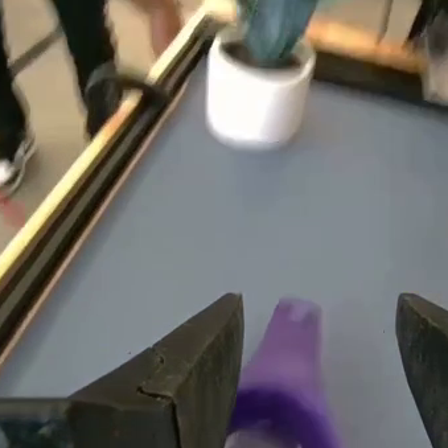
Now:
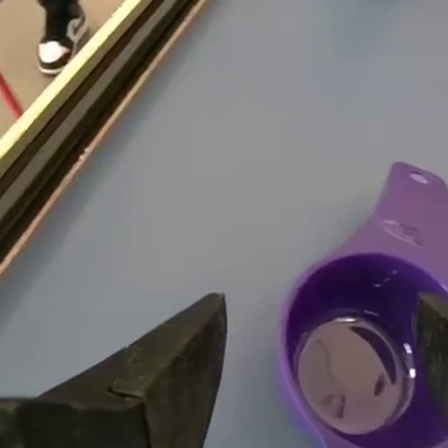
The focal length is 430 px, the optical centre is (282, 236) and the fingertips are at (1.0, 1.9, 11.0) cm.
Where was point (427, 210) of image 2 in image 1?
[299, 343]
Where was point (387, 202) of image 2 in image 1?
[268, 339]
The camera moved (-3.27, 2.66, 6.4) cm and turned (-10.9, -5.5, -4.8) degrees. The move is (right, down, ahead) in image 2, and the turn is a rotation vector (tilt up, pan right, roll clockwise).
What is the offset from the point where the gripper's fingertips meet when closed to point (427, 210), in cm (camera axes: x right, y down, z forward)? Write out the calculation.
In image 1: (299, 343)
Lens distortion: small
With the camera's turn undone = (299, 343) rotated by (10.9, 5.5, 4.8) degrees = (334, 262)
Disparity in x = 334 − 427 = -93 px
Pixels from centre = 334 − 282 = 52 px
Depth = (focal length × move right − pixels from centre × move ahead) / disparity = (430 × (-3.27) − 52 × 6.4) / (-93) = (-1406.1 − 332.8) / (-93) = -1738.9 / (-93) = 18.7 cm
Right of the camera = (x − centre x) × depth / focal length = (427 − 282) × 18.7 / 430 = 6.3 cm
Down from the camera = (y − centre y) × depth / focal length = (210 − 236) × 18.7 / 430 = -1.1 cm
From the fingertips = (right, down, depth) − fingertips = (6.3, -1.1, 18.7) − (1.0, 1.9, 11.0) = (5.3, -3.0, 7.7) cm
If I closed now, would that point be between the fingertips? no
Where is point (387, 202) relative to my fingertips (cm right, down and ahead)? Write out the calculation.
In image 1: (268, 339)
Lens distortion: small
With the camera's turn undone = (268, 339) rotated by (10.9, 5.5, 4.8) degrees = (304, 256)
Disparity in x = 304 − 387 = -83 px
Pixels from centre = 304 − 282 = 22 px
Depth = (focal length × move right − pixels from centre × move ahead) / disparity = (430 × (-3.27) − 22 × 6.4) / (-83) = (-1406.1 − 140.8) / (-83) = -1546.9 / (-83) = 18.6 cm
Right of the camera = (x − centre x) × depth / focal length = (387 − 282) × 18.6 / 430 = 4.5 cm
Down from the camera = (y − centre y) × depth / focal length = (202 − 236) × 18.6 / 430 = -1.5 cm
From the fingertips = (right, down, depth) − fingertips = (4.5, -1.5, 18.6) − (1.0, 1.9, 11.0) = (3.5, -3.4, 7.6) cm
If I closed now, would that point be between the fingertips? no
